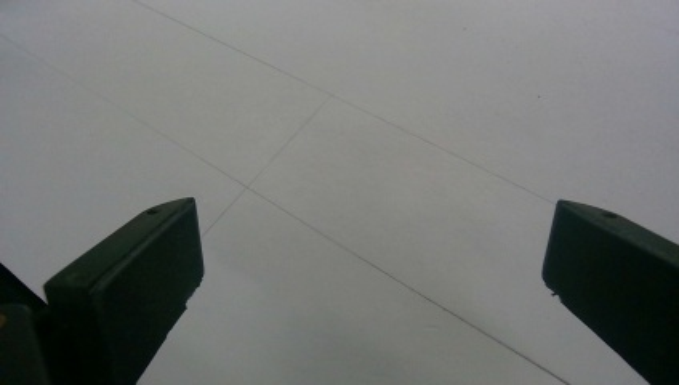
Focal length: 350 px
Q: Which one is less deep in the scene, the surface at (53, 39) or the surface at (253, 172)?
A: The surface at (253, 172)
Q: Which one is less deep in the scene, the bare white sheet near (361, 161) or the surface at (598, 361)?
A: The surface at (598, 361)
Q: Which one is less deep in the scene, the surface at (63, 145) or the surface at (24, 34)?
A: The surface at (63, 145)
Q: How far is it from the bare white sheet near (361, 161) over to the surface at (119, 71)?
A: 7.8 inches
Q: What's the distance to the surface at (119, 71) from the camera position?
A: 10.3 inches
